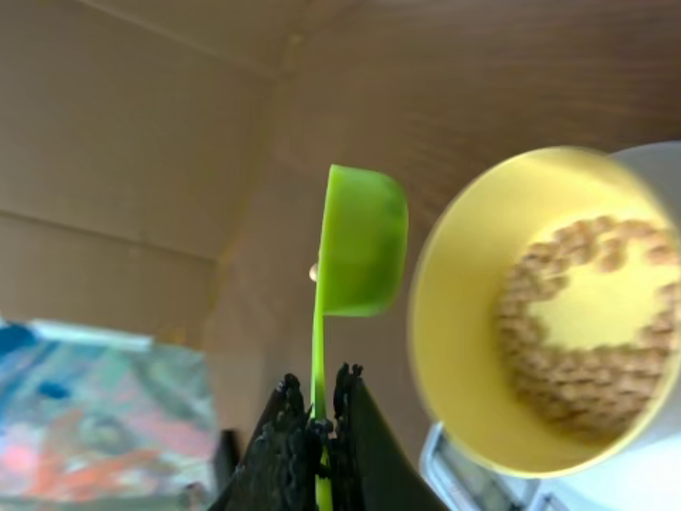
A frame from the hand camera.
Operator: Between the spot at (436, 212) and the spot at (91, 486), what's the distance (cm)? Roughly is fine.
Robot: Around 109 cm
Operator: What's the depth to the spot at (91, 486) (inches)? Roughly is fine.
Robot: Around 40 in
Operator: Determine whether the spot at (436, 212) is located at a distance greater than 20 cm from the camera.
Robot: Yep
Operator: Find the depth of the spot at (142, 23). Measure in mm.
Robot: Around 759 mm
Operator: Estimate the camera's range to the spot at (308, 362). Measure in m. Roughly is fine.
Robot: Around 0.50 m
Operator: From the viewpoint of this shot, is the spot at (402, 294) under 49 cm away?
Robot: Yep
